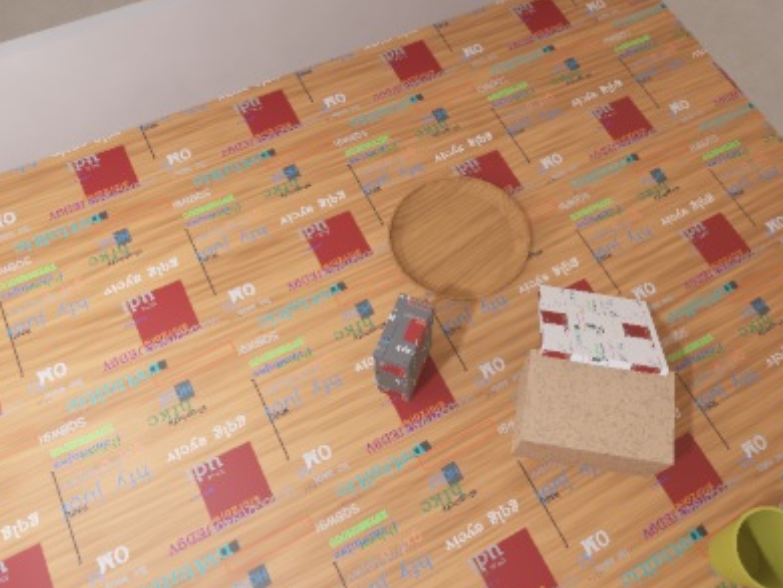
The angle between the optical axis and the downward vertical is 26°.
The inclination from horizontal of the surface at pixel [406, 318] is 0°.
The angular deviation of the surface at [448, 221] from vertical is 90°.
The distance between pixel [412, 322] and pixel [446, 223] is 20.2 cm.
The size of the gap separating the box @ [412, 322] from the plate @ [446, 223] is 5.3 cm.
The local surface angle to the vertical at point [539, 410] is 90°.
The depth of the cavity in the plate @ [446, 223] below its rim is 1.1 cm.
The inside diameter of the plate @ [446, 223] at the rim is 15.5 cm.
